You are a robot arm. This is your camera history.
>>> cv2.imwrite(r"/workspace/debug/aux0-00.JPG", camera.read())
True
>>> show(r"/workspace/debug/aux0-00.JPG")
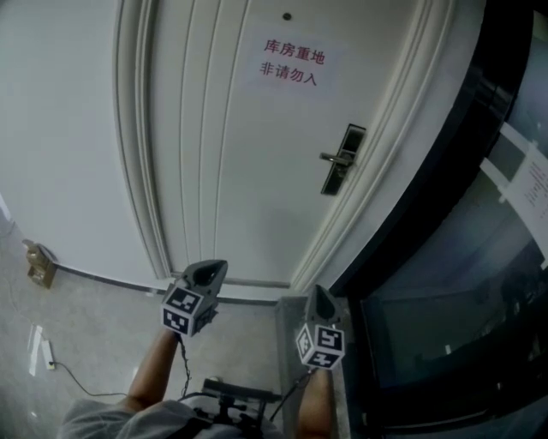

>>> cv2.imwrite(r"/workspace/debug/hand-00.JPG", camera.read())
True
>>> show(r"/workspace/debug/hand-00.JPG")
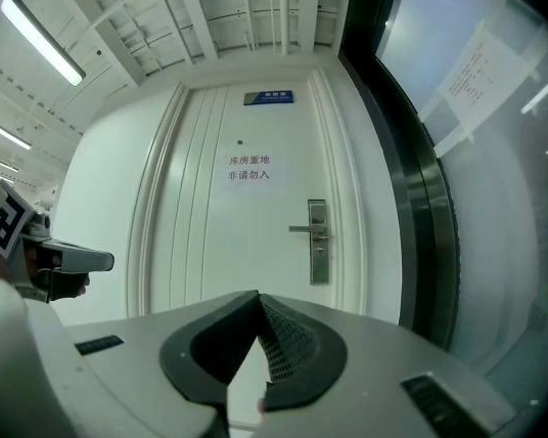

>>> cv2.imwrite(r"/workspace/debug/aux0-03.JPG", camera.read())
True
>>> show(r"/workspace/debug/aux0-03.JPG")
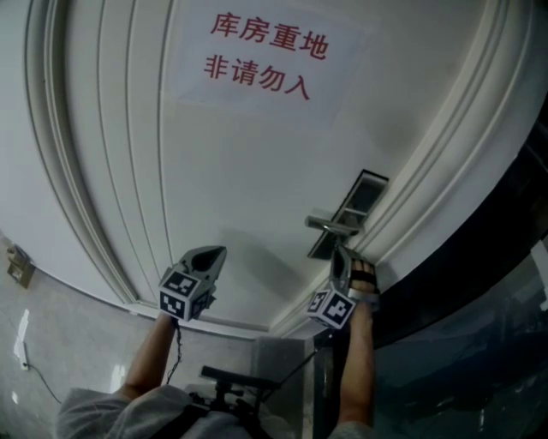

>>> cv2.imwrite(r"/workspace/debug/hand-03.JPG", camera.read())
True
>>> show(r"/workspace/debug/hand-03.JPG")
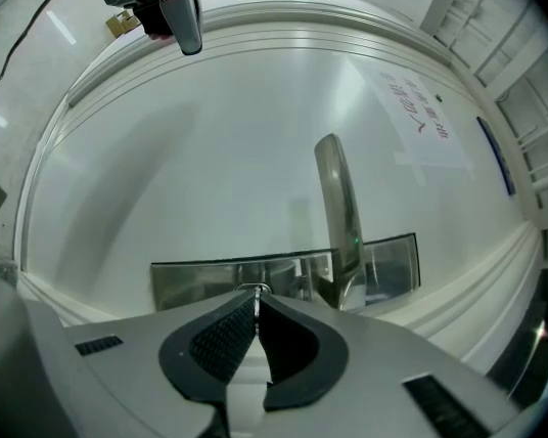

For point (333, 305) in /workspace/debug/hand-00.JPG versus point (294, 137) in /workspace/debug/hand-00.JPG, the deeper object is point (294, 137) in /workspace/debug/hand-00.JPG.
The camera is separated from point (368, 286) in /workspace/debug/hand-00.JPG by 51 cm.
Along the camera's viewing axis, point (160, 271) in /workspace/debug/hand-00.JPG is 57 cm out.
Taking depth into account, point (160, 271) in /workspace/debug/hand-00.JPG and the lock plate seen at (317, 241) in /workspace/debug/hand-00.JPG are 69 cm apart.
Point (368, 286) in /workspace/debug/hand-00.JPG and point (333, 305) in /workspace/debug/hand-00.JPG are 15 cm apart.
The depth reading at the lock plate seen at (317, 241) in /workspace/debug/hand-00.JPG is 59 cm.
